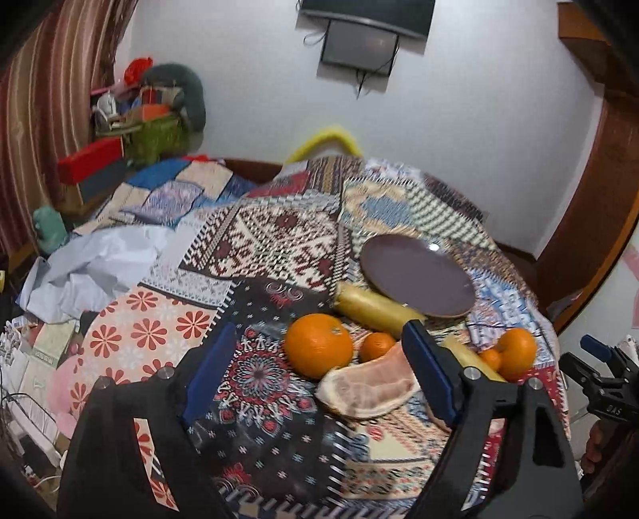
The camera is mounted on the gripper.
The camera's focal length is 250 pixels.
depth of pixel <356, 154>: 56.1 inches
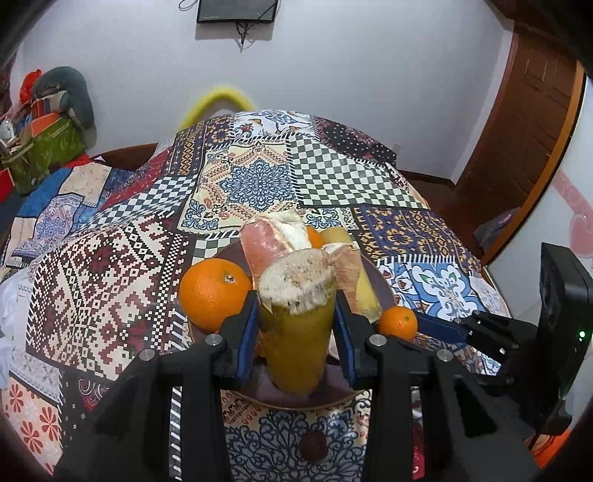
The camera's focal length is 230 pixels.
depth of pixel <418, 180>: 71.6 inches
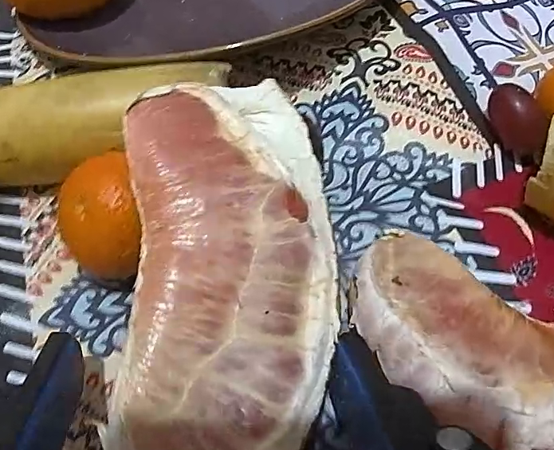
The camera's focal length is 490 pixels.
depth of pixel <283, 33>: 6.3 inches
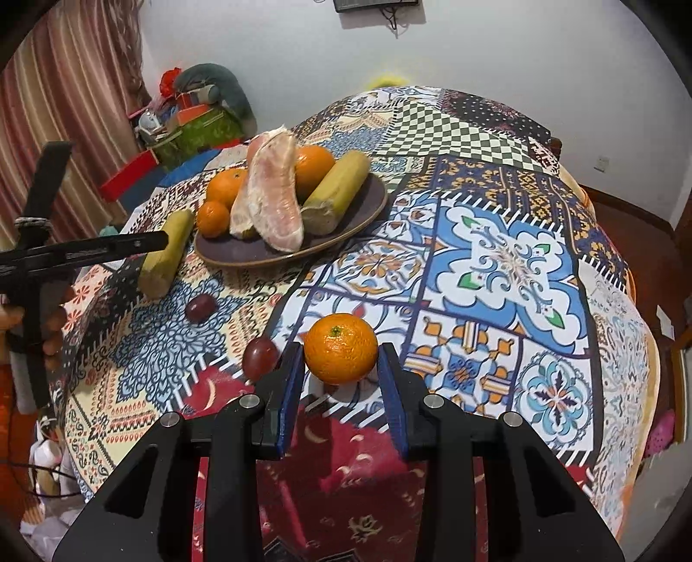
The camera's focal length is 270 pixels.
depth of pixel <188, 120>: 45.0 inches
